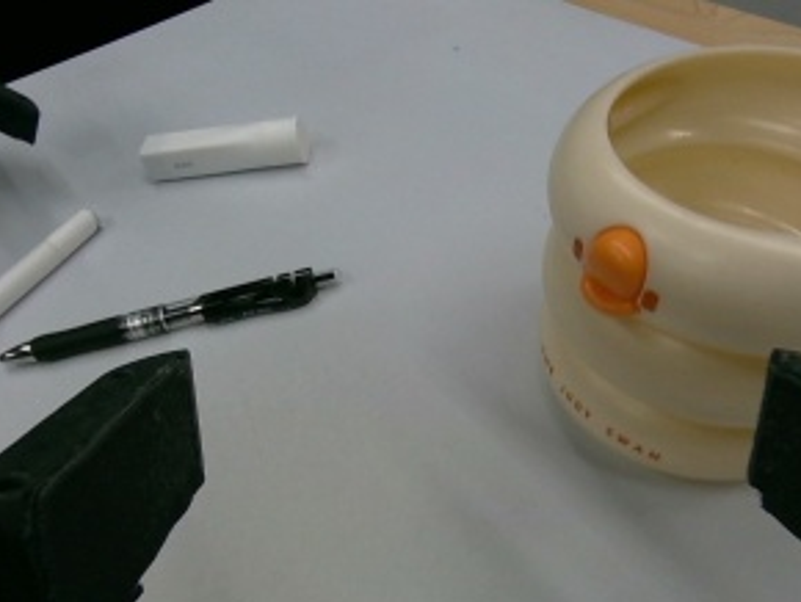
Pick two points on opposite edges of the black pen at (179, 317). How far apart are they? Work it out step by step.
Actual span ≈ 14.3 cm
Edge pixels: (7, 361), (334, 279)
Span in pixels = √((334 − 7)² + (361 − 279)²) = 337 px
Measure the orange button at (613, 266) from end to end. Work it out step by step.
Actual span ≈ 2.1 cm
Edge pixels: (613, 227), (613, 313)
Span in pixels = 313 − 227 = 86 px
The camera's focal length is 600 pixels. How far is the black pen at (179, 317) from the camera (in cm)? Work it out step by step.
Distance = focal length × actual span ÷ span in pixels = 600 × 14.3 ÷ 337 = 25.5 cm
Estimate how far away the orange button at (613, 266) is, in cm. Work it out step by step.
Distance = focal length × actual span ÷ span in pixels = 600 × 2.1 ÷ 86 = 14.7 cm
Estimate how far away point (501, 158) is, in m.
0.310
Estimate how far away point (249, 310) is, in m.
0.257
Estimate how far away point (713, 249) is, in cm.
12.9
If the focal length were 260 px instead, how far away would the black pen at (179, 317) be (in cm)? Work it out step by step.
Distance = focal length × actual span ÷ span in pixels = 260 × 14.3 ÷ 337 = 11.0 cm
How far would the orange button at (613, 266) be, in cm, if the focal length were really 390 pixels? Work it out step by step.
Distance = focal length × actual span ÷ span in pixels = 390 × 2.1 ÷ 86 = 9.5 cm
